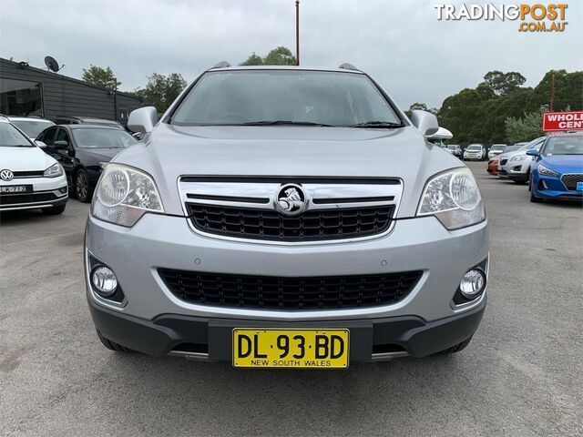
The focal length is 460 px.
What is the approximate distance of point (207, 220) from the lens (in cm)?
188

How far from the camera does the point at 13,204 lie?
616cm

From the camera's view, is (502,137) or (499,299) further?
(502,137)

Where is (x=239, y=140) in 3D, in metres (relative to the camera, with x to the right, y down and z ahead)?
(-0.26, -0.38, 2.25)

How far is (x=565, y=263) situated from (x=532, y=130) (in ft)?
144

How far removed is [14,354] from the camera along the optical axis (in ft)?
8.62

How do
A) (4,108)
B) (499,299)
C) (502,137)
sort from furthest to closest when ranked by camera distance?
(502,137)
(4,108)
(499,299)

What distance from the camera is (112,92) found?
2394cm

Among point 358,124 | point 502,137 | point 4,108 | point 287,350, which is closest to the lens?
point 287,350

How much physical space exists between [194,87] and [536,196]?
8092 mm

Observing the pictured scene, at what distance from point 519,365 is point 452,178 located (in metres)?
1.22

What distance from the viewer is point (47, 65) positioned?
2050cm

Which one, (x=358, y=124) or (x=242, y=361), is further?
(x=358, y=124)

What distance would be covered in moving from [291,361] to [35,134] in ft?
41.3

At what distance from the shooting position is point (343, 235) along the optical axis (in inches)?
73.1

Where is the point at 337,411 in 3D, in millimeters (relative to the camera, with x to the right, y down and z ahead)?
(213, 897, 2119)

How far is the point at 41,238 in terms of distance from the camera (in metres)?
5.60

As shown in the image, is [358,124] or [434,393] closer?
[434,393]

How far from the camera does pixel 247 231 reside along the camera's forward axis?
1857mm

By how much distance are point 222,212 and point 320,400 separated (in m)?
1.05

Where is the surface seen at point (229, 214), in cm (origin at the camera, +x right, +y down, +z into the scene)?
(-25, -2, 187)

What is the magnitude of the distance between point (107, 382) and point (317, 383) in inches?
42.4

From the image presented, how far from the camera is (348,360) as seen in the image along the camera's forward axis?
5.98ft
